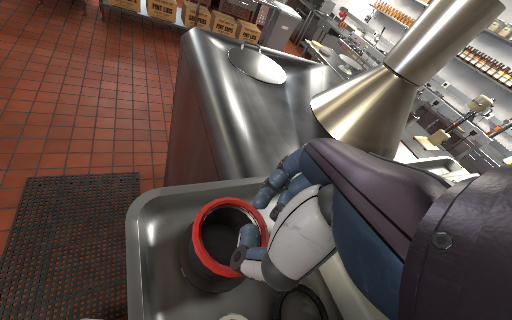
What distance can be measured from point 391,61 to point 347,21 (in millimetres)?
5580

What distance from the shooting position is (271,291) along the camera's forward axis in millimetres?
170

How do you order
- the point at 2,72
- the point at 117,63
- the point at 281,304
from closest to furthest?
the point at 281,304 → the point at 2,72 → the point at 117,63

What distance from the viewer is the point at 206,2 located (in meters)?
4.460

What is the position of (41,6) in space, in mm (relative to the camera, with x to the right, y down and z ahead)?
(-2514, -1799, 2394)

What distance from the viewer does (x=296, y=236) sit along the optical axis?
2.98 inches

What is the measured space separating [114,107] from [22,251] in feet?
4.168

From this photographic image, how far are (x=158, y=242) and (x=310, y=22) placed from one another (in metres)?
5.890

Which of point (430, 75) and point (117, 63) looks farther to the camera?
point (117, 63)

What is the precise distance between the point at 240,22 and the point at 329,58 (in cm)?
183.9

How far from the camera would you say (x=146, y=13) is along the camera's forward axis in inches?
111.10

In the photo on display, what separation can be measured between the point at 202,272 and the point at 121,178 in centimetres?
165.1

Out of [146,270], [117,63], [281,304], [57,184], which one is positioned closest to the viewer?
[146,270]

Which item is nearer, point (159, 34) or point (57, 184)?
point (57, 184)

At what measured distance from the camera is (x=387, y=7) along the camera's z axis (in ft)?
12.363

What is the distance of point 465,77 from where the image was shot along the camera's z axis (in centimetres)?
306.8

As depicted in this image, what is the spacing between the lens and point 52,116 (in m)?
1.605

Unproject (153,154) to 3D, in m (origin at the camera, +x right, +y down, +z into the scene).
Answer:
(-0.872, -0.047, 1.737)

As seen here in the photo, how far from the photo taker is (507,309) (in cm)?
2.5

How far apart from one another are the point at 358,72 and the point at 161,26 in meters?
3.059

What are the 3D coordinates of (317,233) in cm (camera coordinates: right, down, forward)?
(2.2, 2.6, 7.2)

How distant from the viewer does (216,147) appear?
0.364 metres

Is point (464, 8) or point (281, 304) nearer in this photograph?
point (281, 304)
